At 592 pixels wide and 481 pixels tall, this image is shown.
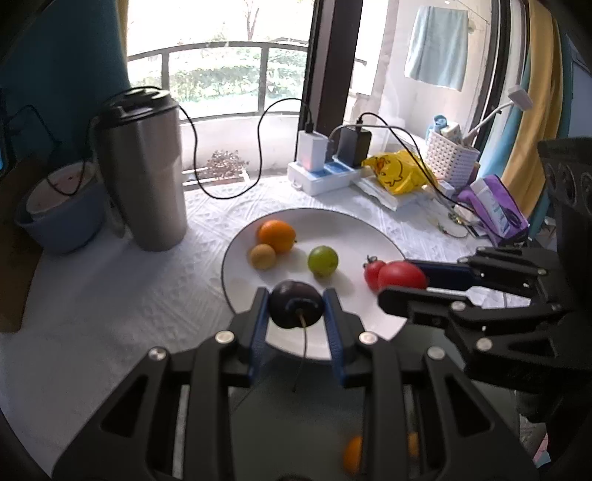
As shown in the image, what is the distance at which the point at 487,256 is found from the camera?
11.9cm

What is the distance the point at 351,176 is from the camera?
360 mm

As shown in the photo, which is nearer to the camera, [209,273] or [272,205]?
[209,273]

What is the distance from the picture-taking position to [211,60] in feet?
3.98

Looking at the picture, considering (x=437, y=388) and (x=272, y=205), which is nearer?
(x=437, y=388)

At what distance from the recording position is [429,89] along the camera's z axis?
1201 millimetres

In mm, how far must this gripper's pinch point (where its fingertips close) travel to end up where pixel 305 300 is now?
23

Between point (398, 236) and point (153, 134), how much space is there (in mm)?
303

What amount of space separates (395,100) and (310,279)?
7.305 ft

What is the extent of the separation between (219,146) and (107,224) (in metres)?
1.50

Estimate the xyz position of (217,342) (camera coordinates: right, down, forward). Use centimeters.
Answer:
(-2.8, 3.8, 7.4)

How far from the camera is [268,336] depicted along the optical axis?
0.15 m

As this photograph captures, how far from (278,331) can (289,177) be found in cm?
26.8

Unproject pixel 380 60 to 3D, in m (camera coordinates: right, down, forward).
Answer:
(0.774, -1.601, 1.445)

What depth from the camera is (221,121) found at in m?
1.45

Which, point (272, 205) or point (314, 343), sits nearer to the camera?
point (314, 343)

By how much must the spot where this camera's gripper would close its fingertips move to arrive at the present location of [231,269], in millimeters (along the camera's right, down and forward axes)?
(-54, -8, 60)

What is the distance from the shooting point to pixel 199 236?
250mm

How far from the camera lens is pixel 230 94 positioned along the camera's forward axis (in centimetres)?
148.6

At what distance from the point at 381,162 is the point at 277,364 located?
0.32 metres

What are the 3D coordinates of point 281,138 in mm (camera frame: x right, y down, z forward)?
(-101, -806, 1699)

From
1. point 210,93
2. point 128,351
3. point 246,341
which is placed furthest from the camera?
point 210,93

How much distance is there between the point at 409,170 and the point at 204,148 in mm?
1575

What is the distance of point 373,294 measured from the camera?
0.20 meters

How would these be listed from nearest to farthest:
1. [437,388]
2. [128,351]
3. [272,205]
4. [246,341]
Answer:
[437,388] < [246,341] < [128,351] < [272,205]

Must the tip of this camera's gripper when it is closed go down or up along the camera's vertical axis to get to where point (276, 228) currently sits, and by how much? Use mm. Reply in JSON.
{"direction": "up", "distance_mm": 45}

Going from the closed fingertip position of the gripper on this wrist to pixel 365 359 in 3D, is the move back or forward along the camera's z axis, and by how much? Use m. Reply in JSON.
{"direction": "back", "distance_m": 0.060}
